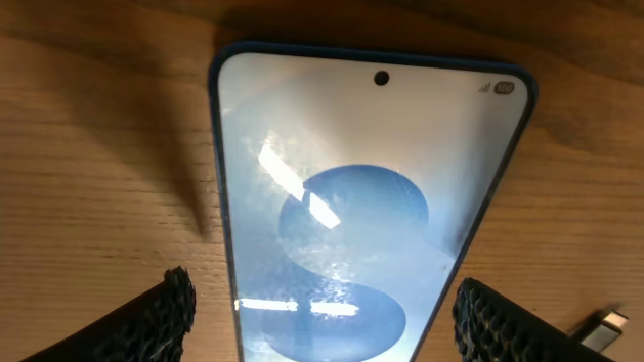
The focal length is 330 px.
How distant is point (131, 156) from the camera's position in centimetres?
8.7

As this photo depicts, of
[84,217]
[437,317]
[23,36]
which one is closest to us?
[23,36]

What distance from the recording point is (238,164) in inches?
3.28

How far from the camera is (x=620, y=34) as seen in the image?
77mm

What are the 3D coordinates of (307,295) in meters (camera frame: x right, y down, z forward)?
(-0.005, 0.039, 0.114)

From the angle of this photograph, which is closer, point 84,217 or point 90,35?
point 90,35

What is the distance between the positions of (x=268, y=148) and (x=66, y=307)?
0.105 meters

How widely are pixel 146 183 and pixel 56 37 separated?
0.128 ft

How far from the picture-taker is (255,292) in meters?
0.113

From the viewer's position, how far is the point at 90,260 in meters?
0.108

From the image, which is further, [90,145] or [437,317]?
[437,317]

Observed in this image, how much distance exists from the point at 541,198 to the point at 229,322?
4.78 inches

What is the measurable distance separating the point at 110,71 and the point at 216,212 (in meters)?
0.045

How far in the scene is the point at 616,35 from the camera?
7.7 cm

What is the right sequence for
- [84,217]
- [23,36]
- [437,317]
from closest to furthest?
[23,36], [84,217], [437,317]

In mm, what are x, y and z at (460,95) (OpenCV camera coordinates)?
(32, -20, 77)

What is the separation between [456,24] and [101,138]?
0.293ft

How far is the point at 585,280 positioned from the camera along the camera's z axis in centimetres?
13.2

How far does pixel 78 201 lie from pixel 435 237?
0.345 feet

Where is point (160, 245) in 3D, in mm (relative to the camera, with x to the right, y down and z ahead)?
(-52, 21, 106)

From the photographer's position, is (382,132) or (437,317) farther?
(437,317)

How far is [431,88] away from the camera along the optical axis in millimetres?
75

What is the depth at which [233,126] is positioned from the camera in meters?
0.077
